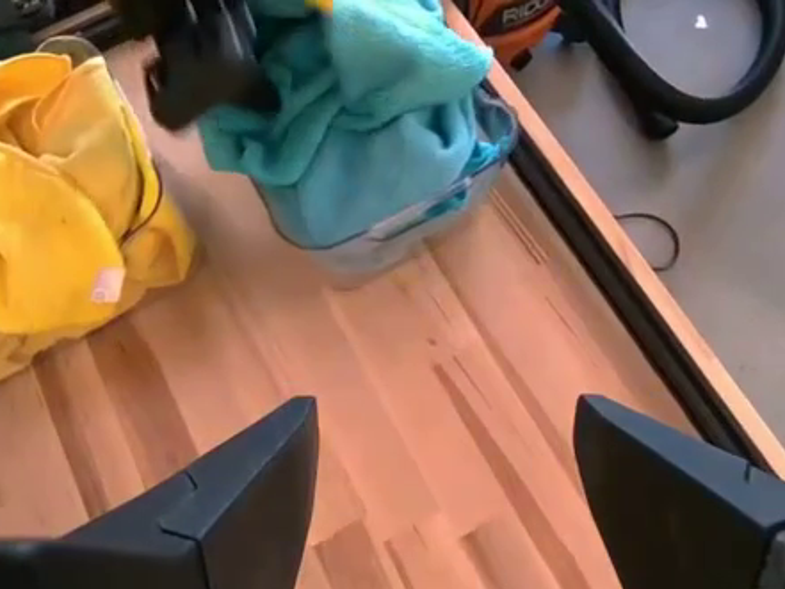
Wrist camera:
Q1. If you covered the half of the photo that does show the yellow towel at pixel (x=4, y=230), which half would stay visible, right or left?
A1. right

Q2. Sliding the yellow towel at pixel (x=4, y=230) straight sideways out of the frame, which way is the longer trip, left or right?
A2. right

